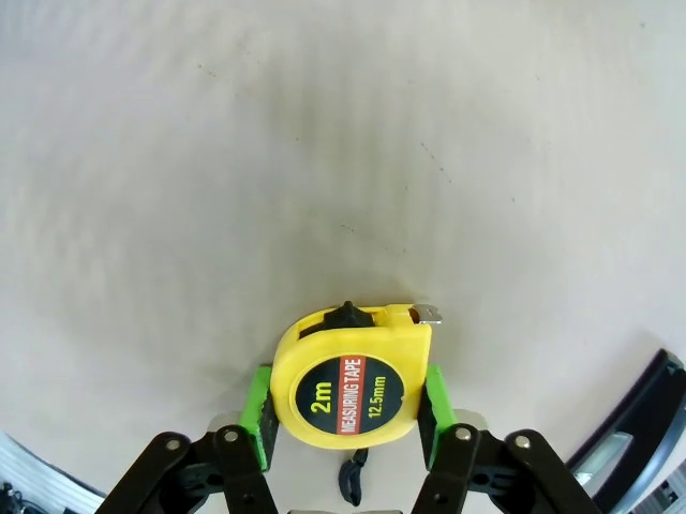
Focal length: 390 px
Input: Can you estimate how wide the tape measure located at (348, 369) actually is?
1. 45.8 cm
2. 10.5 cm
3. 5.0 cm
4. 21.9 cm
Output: 3
